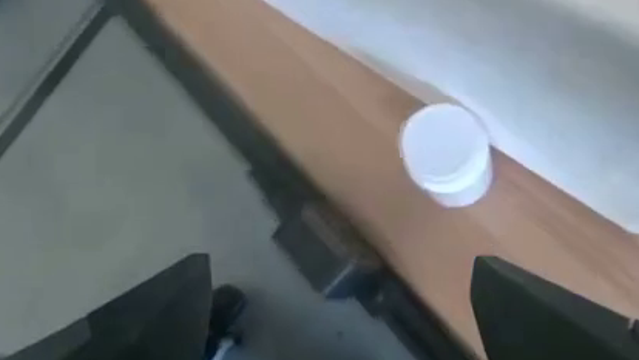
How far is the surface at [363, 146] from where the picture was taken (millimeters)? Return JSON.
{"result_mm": 318}

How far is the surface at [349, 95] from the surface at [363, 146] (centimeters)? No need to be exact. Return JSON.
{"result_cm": 4}

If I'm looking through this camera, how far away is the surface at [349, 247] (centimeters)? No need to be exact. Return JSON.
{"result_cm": 27}

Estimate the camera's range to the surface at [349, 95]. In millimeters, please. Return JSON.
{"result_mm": 328}

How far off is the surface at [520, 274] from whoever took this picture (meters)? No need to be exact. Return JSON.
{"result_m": 0.09}

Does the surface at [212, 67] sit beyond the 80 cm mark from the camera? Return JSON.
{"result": false}

